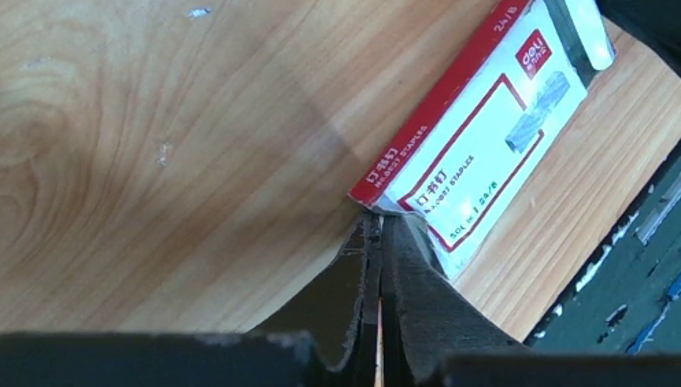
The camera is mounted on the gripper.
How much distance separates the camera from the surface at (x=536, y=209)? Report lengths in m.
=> 0.189 m
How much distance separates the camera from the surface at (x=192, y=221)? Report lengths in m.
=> 0.128 m
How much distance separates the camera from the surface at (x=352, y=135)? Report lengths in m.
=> 0.142 m
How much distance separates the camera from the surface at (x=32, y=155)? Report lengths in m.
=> 0.108 m
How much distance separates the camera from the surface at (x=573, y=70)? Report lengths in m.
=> 0.159 m
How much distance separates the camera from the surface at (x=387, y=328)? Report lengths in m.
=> 0.083 m
